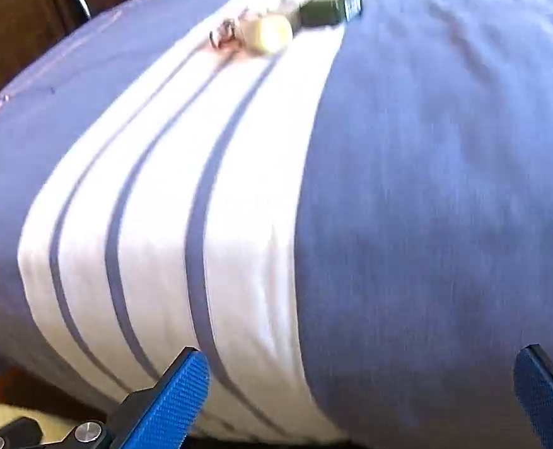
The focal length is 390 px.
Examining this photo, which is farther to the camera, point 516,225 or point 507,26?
point 507,26

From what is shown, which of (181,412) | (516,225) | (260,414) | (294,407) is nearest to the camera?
(181,412)

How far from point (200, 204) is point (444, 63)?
0.554ft

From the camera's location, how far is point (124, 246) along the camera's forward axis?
18.7 centimetres

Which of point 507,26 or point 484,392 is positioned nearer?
point 484,392

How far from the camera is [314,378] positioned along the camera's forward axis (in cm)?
16.1

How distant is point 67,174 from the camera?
0.25 m

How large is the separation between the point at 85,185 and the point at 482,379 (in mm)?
244

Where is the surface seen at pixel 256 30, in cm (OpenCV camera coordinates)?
(-2.2, -15.4, 28.5)

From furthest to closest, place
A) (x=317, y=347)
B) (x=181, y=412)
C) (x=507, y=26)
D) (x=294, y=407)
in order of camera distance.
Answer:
(x=507, y=26), (x=294, y=407), (x=317, y=347), (x=181, y=412)

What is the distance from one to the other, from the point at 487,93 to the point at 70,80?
513 mm

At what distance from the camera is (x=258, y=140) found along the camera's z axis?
197mm

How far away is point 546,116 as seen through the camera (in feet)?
0.52

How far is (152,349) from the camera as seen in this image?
0.19 m

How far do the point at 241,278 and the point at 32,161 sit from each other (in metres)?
0.26

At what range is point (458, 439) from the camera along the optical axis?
0.17 meters

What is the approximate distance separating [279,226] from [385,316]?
5.7cm

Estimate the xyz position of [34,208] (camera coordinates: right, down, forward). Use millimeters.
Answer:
(-175, -14, 238)

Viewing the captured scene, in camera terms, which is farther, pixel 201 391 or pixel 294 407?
pixel 294 407

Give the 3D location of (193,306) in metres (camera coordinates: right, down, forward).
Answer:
(-0.039, 0.036, 0.173)

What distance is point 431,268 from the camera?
0.456 ft

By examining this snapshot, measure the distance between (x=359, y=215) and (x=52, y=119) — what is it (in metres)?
0.37

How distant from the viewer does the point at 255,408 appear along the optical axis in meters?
0.20
